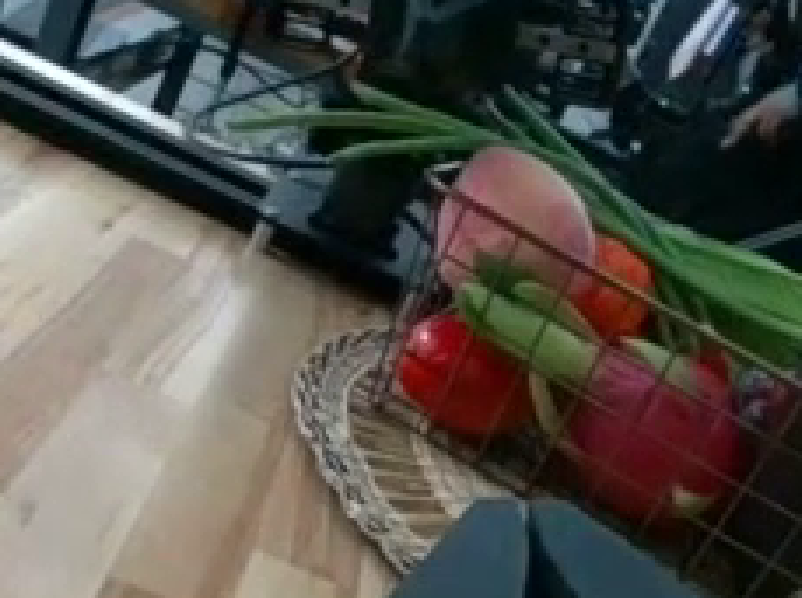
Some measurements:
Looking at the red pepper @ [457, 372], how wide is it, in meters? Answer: 0.049 m
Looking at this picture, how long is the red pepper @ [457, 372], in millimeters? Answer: 73 mm
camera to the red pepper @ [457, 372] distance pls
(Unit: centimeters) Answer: 57.9 cm
